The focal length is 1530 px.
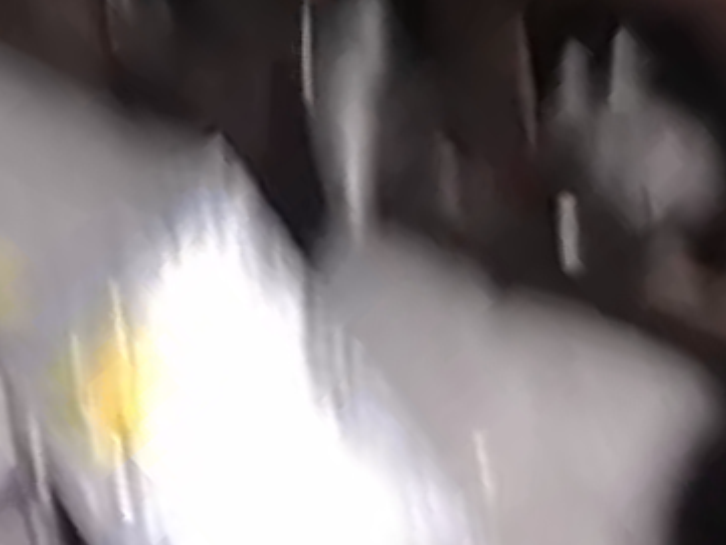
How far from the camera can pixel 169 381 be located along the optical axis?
63.1 centimetres

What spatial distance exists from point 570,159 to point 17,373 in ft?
0.886

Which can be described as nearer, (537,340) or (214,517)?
(214,517)

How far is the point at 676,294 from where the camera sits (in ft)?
2.601

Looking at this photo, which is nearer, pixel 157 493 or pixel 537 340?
pixel 157 493

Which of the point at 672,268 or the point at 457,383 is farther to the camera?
the point at 457,383

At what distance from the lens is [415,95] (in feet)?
2.562

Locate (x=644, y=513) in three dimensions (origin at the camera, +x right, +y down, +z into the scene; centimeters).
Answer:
(16.7, 14.3, 89.3)

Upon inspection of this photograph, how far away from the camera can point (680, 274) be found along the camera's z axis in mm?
787

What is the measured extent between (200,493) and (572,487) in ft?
1.127

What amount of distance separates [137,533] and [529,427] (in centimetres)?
36.2

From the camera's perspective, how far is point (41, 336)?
653mm

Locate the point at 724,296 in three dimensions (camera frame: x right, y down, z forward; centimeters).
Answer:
(18.8, 1.2, 78.3)

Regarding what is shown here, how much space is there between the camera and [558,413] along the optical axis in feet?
3.003

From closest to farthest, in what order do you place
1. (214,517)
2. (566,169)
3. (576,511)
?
1. (214,517)
2. (566,169)
3. (576,511)

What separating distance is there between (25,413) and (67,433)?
0.082 ft

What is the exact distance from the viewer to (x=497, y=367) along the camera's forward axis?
3.029 feet

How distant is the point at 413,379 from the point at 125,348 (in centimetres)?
30.6

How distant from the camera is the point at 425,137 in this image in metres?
0.795

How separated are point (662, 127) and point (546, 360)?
0.986ft

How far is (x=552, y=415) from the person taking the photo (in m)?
0.915

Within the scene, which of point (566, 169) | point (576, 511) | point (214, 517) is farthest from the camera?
point (576, 511)

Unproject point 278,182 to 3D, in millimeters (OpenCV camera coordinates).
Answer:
(-50, -54, 943)
